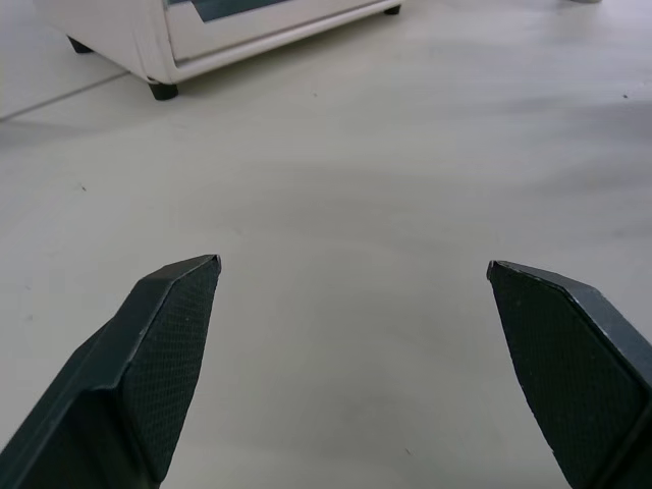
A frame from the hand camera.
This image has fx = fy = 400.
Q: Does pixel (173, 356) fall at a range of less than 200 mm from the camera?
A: Yep
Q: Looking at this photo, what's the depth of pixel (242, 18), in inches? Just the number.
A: 10.7
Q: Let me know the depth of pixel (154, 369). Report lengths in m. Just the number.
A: 0.065
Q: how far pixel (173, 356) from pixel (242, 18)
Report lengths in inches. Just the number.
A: 10.5
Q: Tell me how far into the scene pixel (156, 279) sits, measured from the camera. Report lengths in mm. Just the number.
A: 76
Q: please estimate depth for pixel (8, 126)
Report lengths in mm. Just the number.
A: 263
